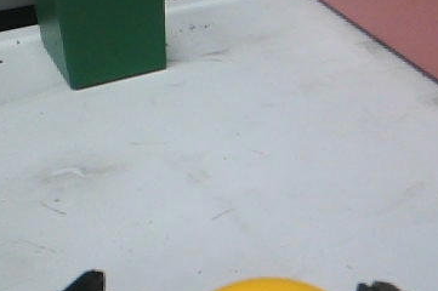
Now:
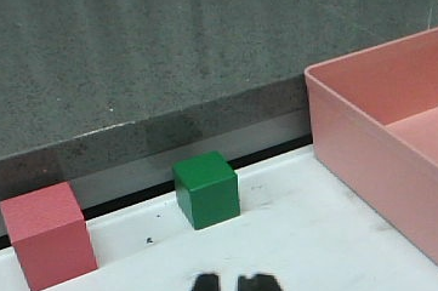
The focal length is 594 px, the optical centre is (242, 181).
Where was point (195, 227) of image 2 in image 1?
[74, 84]
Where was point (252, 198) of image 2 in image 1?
[191, 42]
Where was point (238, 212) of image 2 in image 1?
[162, 64]
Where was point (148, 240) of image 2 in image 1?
out of view
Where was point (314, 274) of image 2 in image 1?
[321, 180]
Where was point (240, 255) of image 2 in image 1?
[165, 138]
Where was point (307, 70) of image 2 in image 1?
out of view
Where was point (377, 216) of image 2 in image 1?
[429, 81]
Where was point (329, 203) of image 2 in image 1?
[335, 57]
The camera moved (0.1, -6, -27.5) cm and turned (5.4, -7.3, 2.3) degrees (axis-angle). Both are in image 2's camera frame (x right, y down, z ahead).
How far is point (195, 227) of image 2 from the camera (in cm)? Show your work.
Same point in image 1: (74, 84)
Lens distortion: small
With the camera's turn undone = (74, 84) rotated by (-5.4, 7.3, -2.3) degrees = (152, 148)
Shift in y = 148 - 227 = -79 px
Pixels from centre = 148 - 181 = -33 px
Depth = (focal length * move down - pixels from centre * move ahead) / shift = (594 * (-6) - (-33) * (-27.5)) / (-79) = (-3564 - 907.5) / (-79) = -4471.5 / (-79) = 56.6 cm
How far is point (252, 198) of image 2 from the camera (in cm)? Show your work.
Same point in image 1: (191, 42)
Lens distortion: small
With the camera's turn undone = (191, 42) rotated by (-5.4, 7.3, -2.3) degrees = (263, 101)
Shift in y = 101 - 198 = -97 px
Pixels from centre = 101 - 181 = -80 px
Depth = (focal length * move down - pixels from centre * move ahead) / shift = (594 * (-6) - (-80) * (-27.5)) / (-97) = (-3564 - 2200) / (-97) = -5764 / (-97) = 59.4 cm
